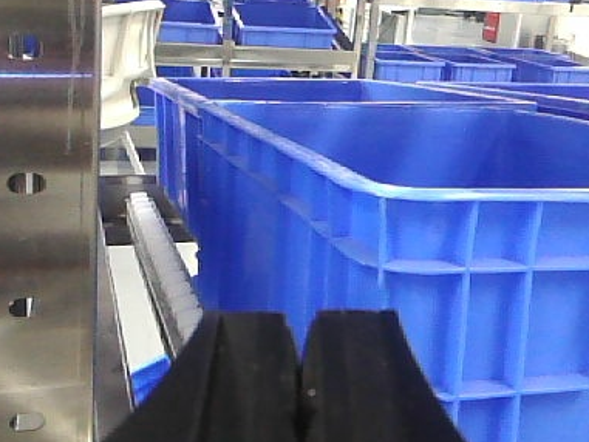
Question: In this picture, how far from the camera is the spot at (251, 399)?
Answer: It's 9.2 centimeters away.

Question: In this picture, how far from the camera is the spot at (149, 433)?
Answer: It's 8.3 centimeters away.

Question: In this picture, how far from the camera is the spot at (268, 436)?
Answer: It's 8.7 centimeters away.

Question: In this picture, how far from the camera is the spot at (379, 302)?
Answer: It's 29.1 centimeters away.

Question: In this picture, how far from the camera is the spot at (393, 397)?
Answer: It's 9.3 centimeters away.

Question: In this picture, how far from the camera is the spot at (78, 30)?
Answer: It's 24.0 centimeters away.

